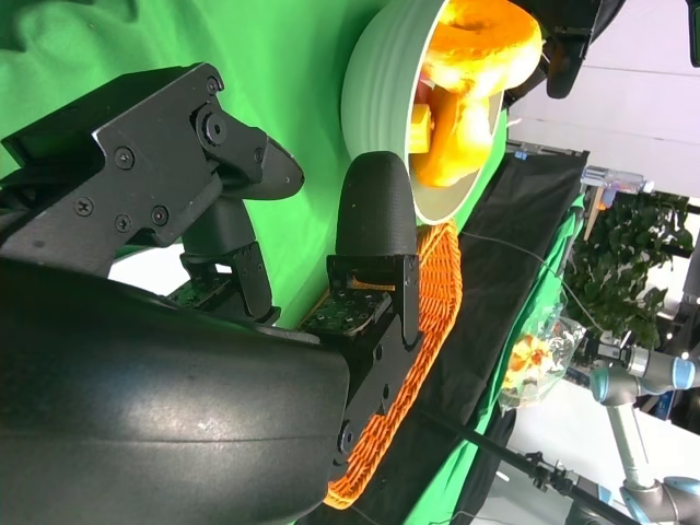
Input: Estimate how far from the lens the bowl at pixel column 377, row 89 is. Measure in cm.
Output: about 29.4 cm
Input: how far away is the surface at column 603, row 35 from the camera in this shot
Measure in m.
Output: about 2.077 m
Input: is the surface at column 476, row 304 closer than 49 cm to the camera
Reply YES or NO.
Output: NO
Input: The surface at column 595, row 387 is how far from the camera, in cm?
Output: about 145.3 cm
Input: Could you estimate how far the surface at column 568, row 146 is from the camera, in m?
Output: about 2.643 m
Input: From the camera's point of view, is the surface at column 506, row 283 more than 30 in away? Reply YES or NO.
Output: YES
